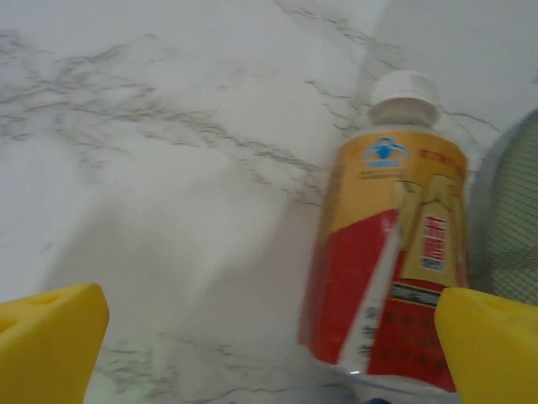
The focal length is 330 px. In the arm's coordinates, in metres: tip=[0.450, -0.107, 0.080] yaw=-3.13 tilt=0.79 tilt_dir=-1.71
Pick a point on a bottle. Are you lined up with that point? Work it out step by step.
Bottle: at (389, 248)
Where the gripper would land, going straight down: (250, 296)
Error right in the image: about 0.044 m
Error up in the image: about 0.018 m
Image right, in the arm's axes = (cos(yaw), sin(yaw)) = (cos(-3.13), sin(-3.13)) = (-1.000, -0.012)
Image up, in the arm's axes = (-sin(yaw), cos(yaw)) = (0.012, -1.000)
Move = error right * image right + error up * image up = 0.044 * (-1.000, -0.012) + 0.018 * (0.012, -1.000) = (-0.044, -0.019) m
Target = tip + move = (0.450, -0.107) + (-0.044, -0.019) = (0.406, -0.126) m
Length of the move = sqrt((-0.044)^2 + (-0.019)^2) = 0.048 m
Lined up (within 0.02 m)? 0.048 >= 0.02, so no
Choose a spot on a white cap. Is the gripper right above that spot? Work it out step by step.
White cap: at (400, 83)
Where the gripper would land, going straight down: (250, 296)
Error right in the image: about 0.063 m
Error up in the image: about 0.096 m
Image right, in the arm's axes = (cos(yaw), sin(yaw)) = (cos(-3.13), sin(-3.13)) = (-1.000, -0.012)
Image up, in the arm's axes = (-sin(yaw), cos(yaw)) = (0.012, -1.000)
Move = error right * image right + error up * image up = 0.063 * (-1.000, -0.012) + 0.096 * (0.012, -1.000) = (-0.062, -0.097) m
Target = tip + move = (0.450, -0.107) + (-0.062, -0.097) = (0.388, -0.204) m
Length of the move = sqrt((-0.062)^2 + (-0.097)^2) = 0.115 m
Lined up (within 0.02 m)? 0.115 >= 0.02, so no
